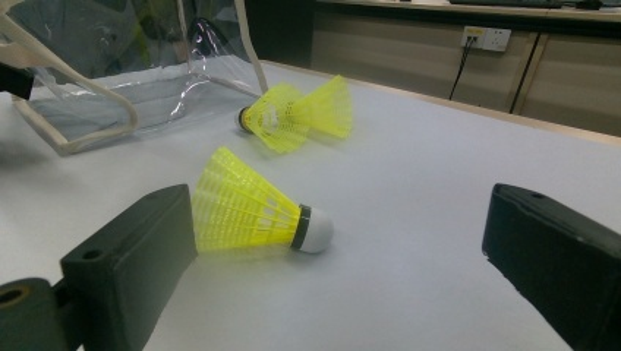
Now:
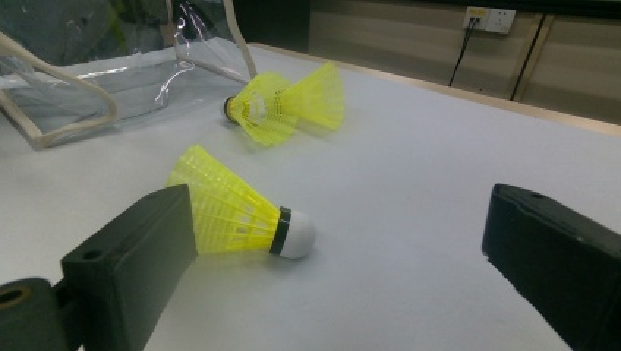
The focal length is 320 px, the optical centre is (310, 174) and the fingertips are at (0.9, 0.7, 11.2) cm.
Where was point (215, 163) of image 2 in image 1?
[240, 163]
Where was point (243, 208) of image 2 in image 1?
[268, 204]
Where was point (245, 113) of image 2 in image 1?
[259, 122]
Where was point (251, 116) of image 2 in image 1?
[264, 125]
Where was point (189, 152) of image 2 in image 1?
[218, 152]
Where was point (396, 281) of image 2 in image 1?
[407, 274]
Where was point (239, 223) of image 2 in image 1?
[264, 217]
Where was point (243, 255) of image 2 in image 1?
[265, 248]
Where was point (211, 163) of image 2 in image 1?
[237, 162]
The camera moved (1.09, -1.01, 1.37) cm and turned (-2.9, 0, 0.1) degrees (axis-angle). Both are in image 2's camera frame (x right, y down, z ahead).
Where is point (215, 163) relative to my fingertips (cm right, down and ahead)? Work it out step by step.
Match in image 1: (240, 163)
Lens distortion: small
Corrected for the turn = (240, 163) rotated by (2.9, 0, -0.1) degrees = (240, 147)
Shift in x = 240 − 215 = 25 px
Pixels from centre = 240 − 310 = -70 px
Depth = (focal length × move right − pixels from centre × move ahead) ÷ shift = (320 × 1.09 − (-70) × 1.37) ÷ 25 = (348.8 − (-95.9)) ÷ 25 = 444.7 ÷ 25 = 17.8 cm
Right of the camera = (x − centre x) × depth ÷ focal length = (215 − 310) × 17.8 ÷ 320 = -5.3 cm
Down from the camera = (y − centre y) × depth ÷ focal length = (163 − 174) × 17.8 ÷ 320 = -0.6 cm
From the fingertips = (right, down, depth) − fingertips = (-5.3, -0.6, 17.8) − (0.9, 0.7, 11.2) = (-6.2, -1.3, 6.6) cm
If I closed now, would that point be between the fingertips? no
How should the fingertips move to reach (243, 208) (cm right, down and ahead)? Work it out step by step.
Match in image 1: (268, 204)
Lens distortion: small
Corrected for the turn = (268, 204) rotated by (2.9, 0, -0.1) degrees = (268, 188)
Shift in x = 268 − 243 = 25 px
Pixels from centre = 268 − 310 = -42 px
Depth = (focal length × move right − pixels from centre × move ahead) ÷ shift = (320 × 1.09 − (-42) × 1.37) ÷ 25 = (348.8 − (-57.54)) ÷ 25 = 406.34 ÷ 25 = 16.3 cm
Right of the camera = (x − centre x) × depth ÷ focal length = (243 − 310) × 16.3 ÷ 320 = -3.4 cm
Down from the camera = (y − centre y) × depth ÷ focal length = (208 − 174) × 16.3 ÷ 320 = 1.7 cm
From the fingertips = (right, down, depth) − fingertips = (-3.4, 1.7, 16.3) − (0.9, 0.7, 11.2) = (-4.3, 1.0, 5.1) cm
If I closed now, would that point be between the fingertips? no
